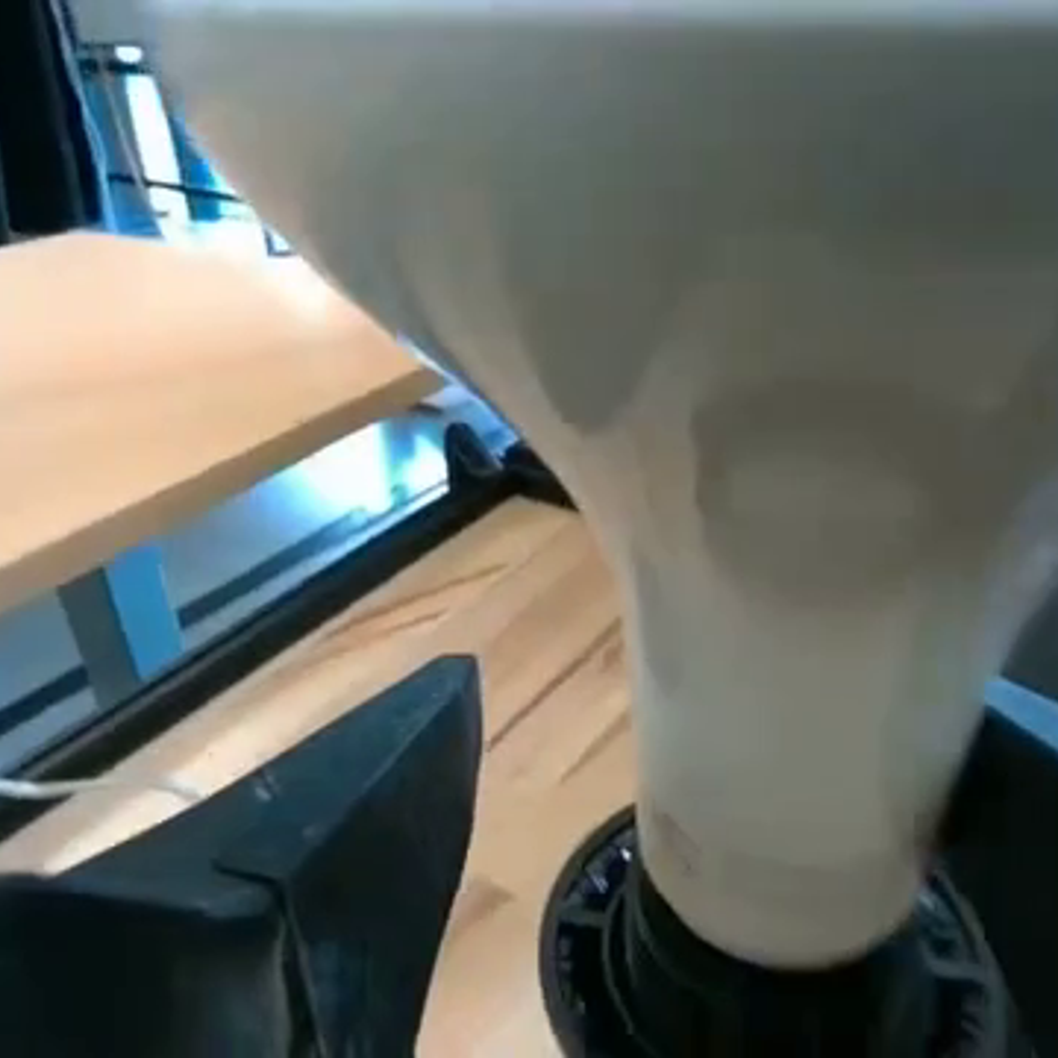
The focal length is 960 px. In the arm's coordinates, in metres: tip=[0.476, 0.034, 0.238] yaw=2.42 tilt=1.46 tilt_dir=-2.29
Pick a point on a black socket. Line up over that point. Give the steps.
Black socket: pixel (645, 956)
Going straight down, the gripper lands: below the image
Offset right in the image: about -0.004 m
Offset up in the image: about -0.015 m (measured parallel to the ground, though from here the point appears above the landing spot)
Image right, in the arm's axes = (cos(yaw), sin(yaw)) = (cos(2.42), sin(2.42)) = (-0.751, 0.661)
Image up, in the arm's axes = (-sin(yaw), cos(yaw)) = (-0.661, -0.751)
Move = offset right * image right + offset up * image up = -0.004 * (-0.751, 0.661) + (-0.015) * (-0.661, -0.751) = (0.013, 0.009) m
Goal = tip + move = (0.476, 0.034) + (0.013, 0.009) = (0.489, 0.043) m
Length of the move = sqrt(0.013^2 + 0.009^2) = 0.016 m
Already lined up (within 0.02 m)? 0.016 < 0.02, so yes
